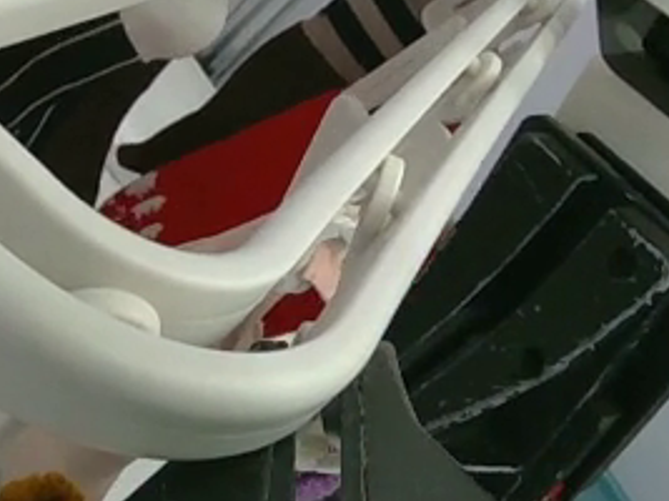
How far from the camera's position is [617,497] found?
2.777 feet

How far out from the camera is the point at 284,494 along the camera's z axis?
0.088 meters

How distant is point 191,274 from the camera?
0.099 m

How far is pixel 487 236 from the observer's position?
25.8 cm

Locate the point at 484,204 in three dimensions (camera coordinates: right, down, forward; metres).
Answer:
(0.039, -0.012, 0.259)

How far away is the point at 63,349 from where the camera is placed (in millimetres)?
85

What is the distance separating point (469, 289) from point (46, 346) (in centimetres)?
18.4

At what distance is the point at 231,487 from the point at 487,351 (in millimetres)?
166

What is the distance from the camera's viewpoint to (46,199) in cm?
8.9

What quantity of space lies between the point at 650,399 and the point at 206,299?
192 millimetres

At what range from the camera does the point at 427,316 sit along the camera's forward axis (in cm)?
26.0

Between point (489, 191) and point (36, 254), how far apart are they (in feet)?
0.603

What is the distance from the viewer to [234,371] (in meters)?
0.096

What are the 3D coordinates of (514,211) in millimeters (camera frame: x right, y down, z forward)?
(47, -10, 255)

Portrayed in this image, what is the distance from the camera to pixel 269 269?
0.110m

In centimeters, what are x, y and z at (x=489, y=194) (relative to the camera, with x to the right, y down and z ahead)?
(4.1, -1.5, 25.9)
